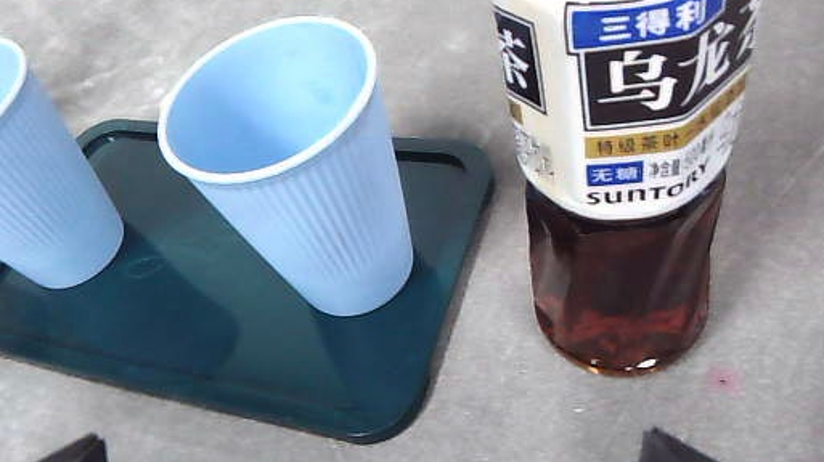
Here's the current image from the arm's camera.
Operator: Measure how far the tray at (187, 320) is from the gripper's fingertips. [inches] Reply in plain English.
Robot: That's about 9.4 in.
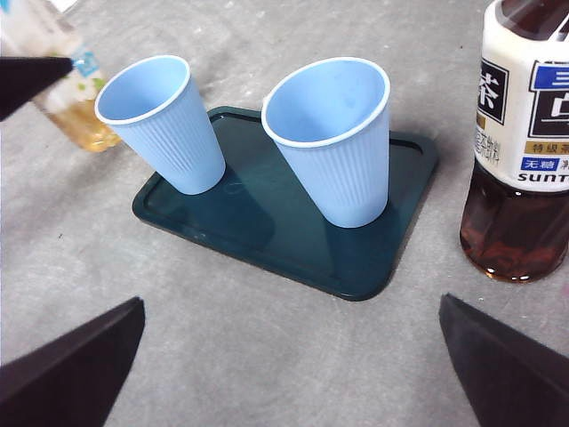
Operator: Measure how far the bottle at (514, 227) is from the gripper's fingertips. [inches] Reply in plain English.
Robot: That's about 5.9 in.
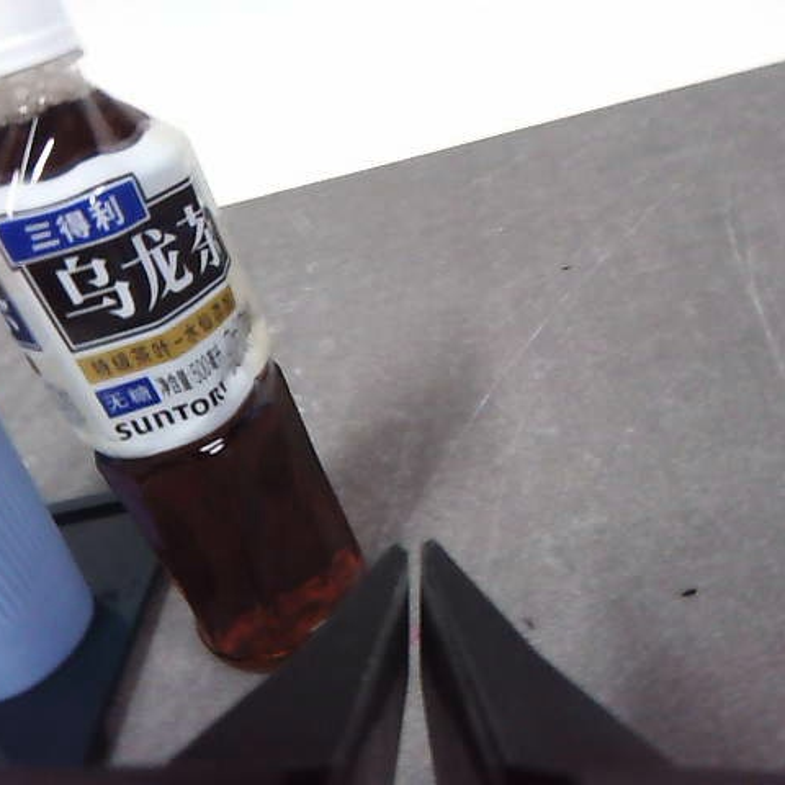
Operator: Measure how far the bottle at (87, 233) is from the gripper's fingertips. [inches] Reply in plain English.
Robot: That's about 4.2 in.
